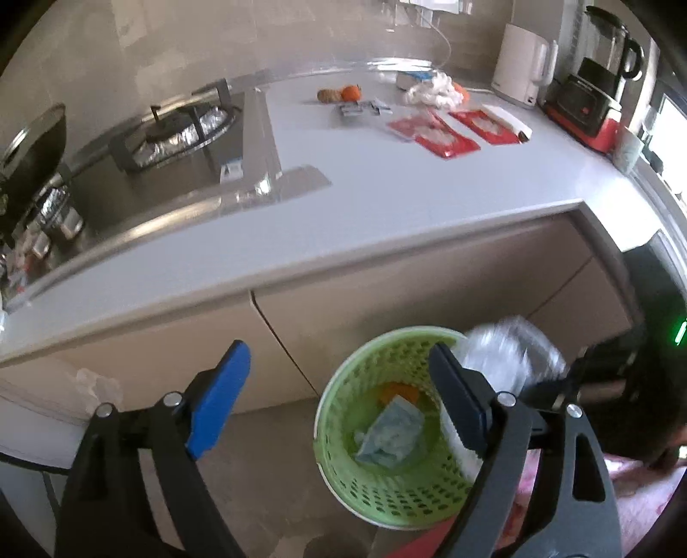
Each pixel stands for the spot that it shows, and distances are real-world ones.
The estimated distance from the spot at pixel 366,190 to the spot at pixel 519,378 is 218 mm.
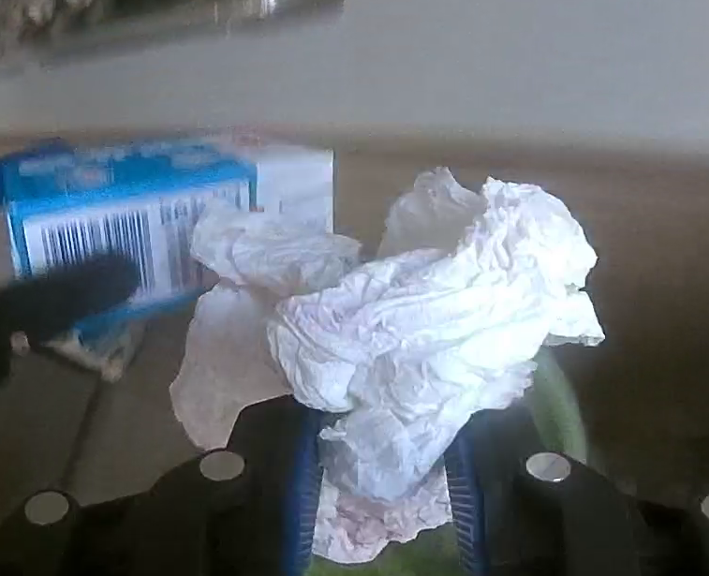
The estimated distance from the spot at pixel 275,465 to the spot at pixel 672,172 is 199 mm.
